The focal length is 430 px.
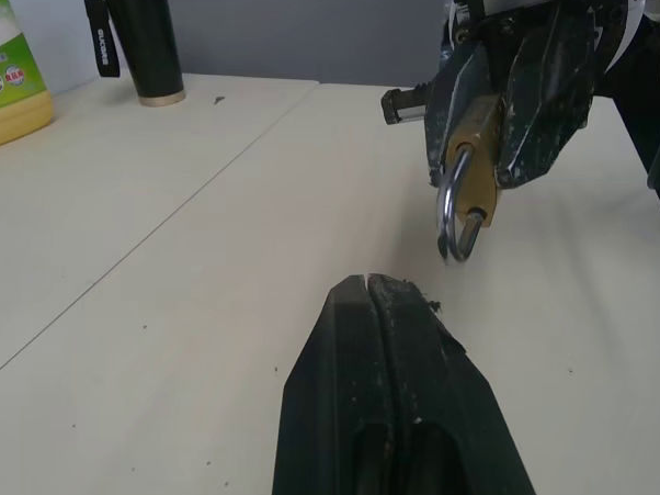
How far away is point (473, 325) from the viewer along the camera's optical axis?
23.9 cm

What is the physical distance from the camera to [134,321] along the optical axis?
25.7 cm

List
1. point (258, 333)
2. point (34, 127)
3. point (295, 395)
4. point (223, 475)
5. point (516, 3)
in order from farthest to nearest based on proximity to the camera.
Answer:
point (34, 127)
point (258, 333)
point (223, 475)
point (516, 3)
point (295, 395)

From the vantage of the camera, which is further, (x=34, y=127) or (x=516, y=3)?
(x=34, y=127)

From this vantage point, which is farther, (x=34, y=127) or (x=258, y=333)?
(x=34, y=127)

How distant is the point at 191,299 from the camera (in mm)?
270

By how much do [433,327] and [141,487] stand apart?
170mm

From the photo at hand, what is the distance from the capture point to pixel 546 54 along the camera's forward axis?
11.2 cm

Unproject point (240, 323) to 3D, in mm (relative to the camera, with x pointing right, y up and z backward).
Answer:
(-52, -44, -251)

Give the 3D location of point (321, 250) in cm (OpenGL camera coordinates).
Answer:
(-0.6, -0.2, -30.0)

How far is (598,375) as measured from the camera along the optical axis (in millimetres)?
209

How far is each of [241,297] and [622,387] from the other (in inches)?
8.17

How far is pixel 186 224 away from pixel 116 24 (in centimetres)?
32.0

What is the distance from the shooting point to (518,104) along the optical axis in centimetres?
10.7

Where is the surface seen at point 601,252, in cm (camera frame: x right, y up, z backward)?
(17.9, -0.4, -28.3)

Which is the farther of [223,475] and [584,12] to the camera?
[223,475]

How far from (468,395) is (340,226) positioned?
262mm

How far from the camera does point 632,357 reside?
216 mm

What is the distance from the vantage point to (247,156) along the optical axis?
0.426m

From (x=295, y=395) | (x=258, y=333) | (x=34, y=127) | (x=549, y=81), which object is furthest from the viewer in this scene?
(x=34, y=127)

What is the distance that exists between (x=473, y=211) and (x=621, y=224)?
263 mm

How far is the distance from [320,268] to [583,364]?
0.158 m

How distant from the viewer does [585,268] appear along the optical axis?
0.891 ft
